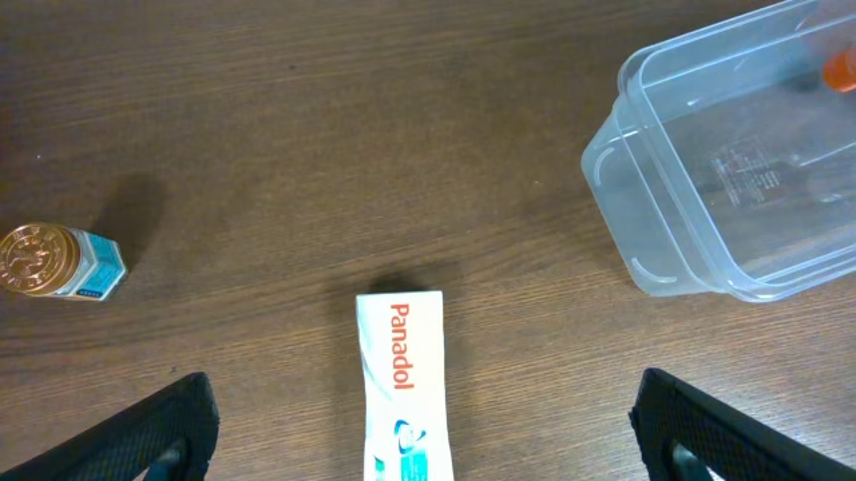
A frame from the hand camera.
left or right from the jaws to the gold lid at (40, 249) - Left
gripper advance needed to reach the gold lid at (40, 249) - 13.4 centimeters
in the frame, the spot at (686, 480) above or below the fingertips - Below
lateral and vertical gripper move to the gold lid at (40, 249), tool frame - Left 20.8 centimeters, down 3.3 centimeters
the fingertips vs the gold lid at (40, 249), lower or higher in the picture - Lower
